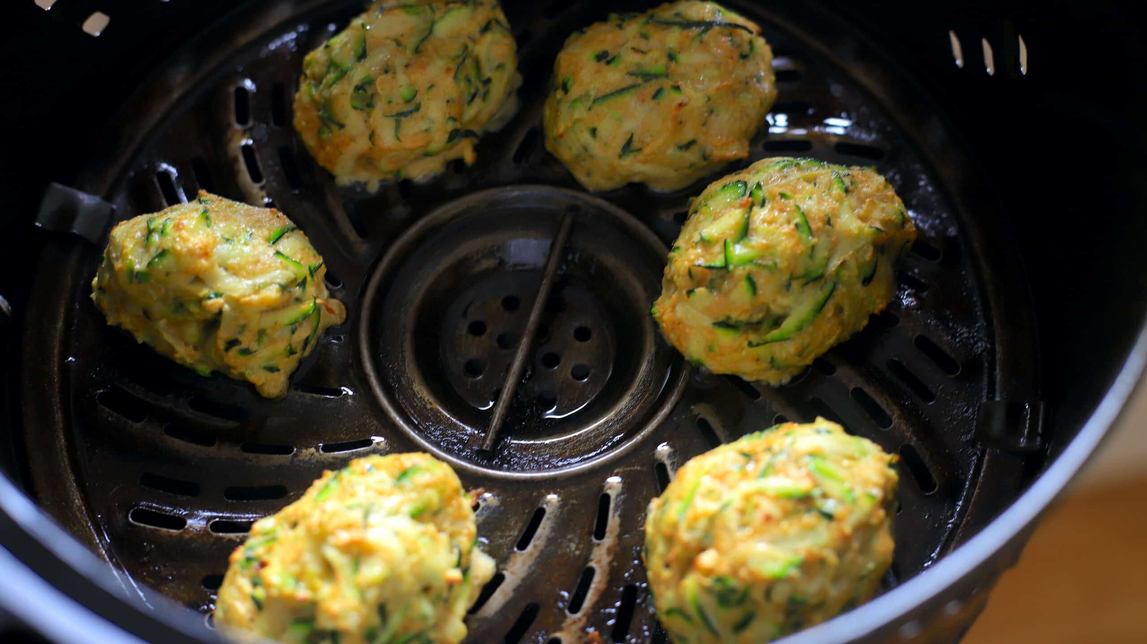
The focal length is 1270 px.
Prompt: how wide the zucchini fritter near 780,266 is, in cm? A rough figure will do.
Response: 5cm.

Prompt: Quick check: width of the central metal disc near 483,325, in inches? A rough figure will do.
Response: 3in.

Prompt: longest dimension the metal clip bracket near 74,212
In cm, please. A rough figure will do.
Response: 2cm.

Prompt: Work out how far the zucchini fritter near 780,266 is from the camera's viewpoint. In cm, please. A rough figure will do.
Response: 29cm.

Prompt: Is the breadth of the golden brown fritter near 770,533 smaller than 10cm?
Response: Yep.

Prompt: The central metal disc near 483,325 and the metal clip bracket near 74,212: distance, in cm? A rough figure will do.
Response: 11cm.

